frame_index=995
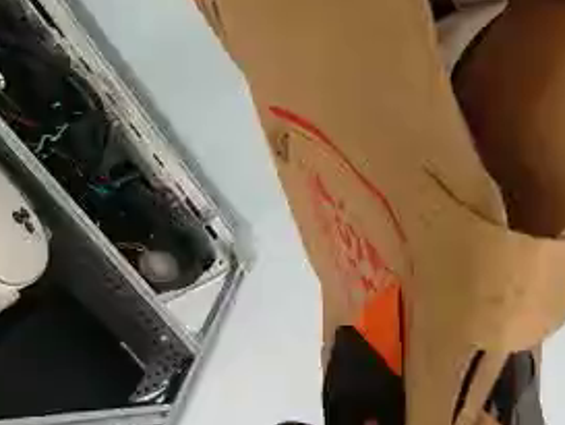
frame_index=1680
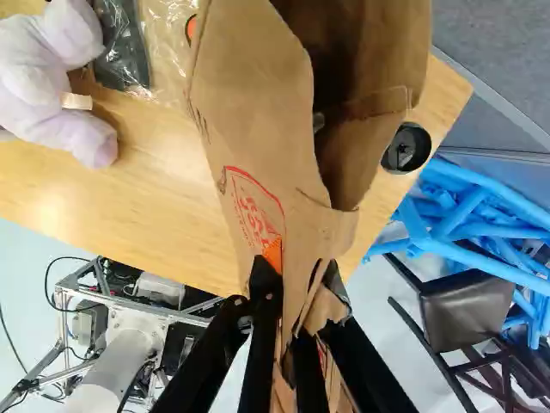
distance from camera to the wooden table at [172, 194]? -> 15.7 in.
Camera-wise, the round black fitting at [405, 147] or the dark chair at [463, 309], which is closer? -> The round black fitting.
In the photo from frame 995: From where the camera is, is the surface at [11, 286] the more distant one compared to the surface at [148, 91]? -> No.
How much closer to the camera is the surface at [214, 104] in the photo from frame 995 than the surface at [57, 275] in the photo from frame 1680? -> 15.6 in.
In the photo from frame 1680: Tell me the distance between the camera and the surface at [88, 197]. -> 15.3 in.
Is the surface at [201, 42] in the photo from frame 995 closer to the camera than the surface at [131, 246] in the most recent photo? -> No.
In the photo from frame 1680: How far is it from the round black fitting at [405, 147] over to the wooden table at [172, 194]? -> 17.5 in.
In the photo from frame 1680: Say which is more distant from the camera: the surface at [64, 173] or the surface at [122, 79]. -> The surface at [64, 173].
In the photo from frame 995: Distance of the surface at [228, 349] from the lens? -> 39.7 in.
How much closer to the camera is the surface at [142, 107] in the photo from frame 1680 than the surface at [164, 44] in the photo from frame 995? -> 17.8 in.
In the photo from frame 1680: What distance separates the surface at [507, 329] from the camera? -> 60.9 in.
